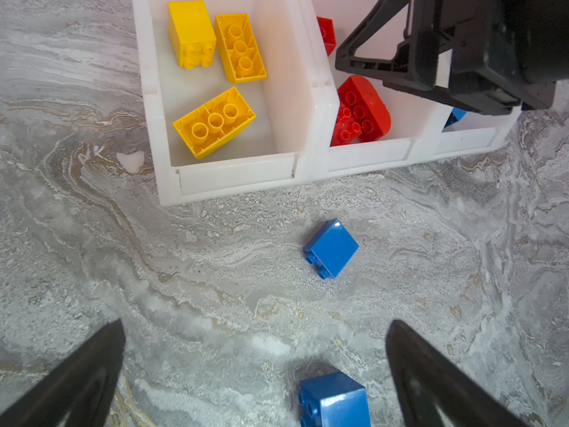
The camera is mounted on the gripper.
(1) To be placed on the yellow brick at x=192, y=34, does the blue lego at x=332, y=248 have to go down or up in the frame?
Solution: Up
(2) Which side of the yellow brick at x=192, y=34 is the blue lego at x=332, y=248 on in the image, left or right?
Solution: Right
(3) Is the blue lego at x=332, y=248 too big across to fit between gripper fingers set to 2 centimetres? True or false?
Solution: True
